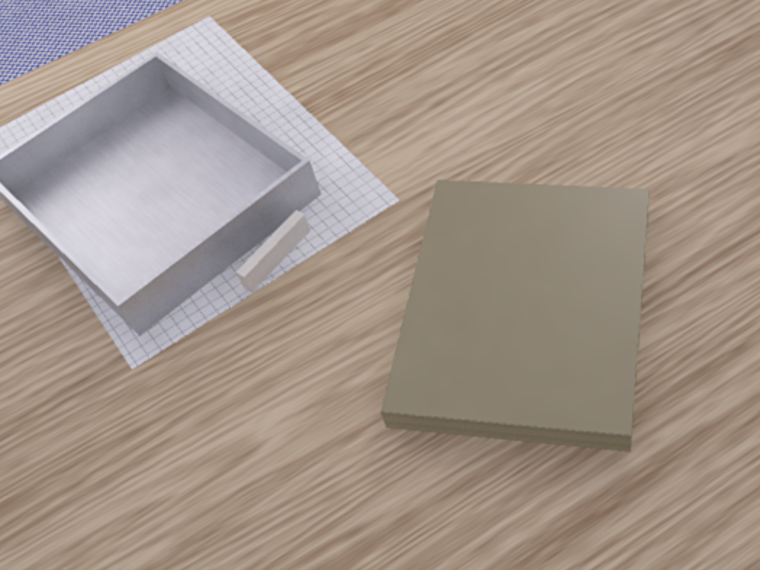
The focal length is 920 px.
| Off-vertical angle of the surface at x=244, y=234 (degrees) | 0 |
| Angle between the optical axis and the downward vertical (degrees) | 39 |
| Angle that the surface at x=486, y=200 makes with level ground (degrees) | 0 |
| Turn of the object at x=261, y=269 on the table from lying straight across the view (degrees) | 52 |
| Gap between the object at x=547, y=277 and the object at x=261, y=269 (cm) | 12 |
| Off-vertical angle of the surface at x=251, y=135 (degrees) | 1 |
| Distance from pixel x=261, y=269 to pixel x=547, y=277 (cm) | 27 |
